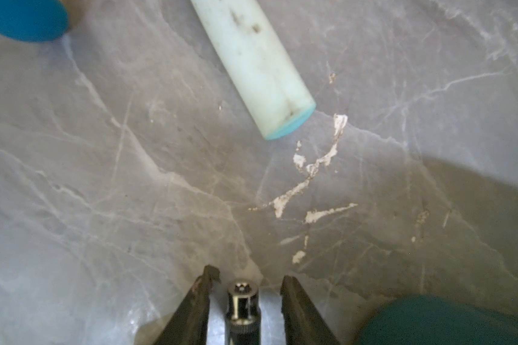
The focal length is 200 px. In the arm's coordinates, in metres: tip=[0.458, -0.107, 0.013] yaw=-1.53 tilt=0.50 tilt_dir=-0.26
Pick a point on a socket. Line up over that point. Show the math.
Socket: pixel (243, 308)
Spot straight below the gripper: (243, 288)
Error right in the image ≈ -0.001 m
Error up in the image ≈ -0.004 m
Image right, in the arm's axes = (cos(yaw), sin(yaw)) = (cos(-1.53), sin(-1.53)) = (0.041, -0.999)
Image up, in the arm's axes = (-sin(yaw), cos(yaw)) = (0.999, 0.041)
Move = error right × image right + error up × image up = -0.001 × (0.041, -0.999) + (-0.004) × (0.999, 0.041) = (-0.004, 0.001) m
New position = tip + move = (0.458, -0.107) + (-0.004, 0.001) = (0.454, -0.106) m
Distance to move = √((-0.004)² + 0.001²) = 0.004 m
Lined up before moving (within 0.02 m)? 0.004 < 0.02, so yes
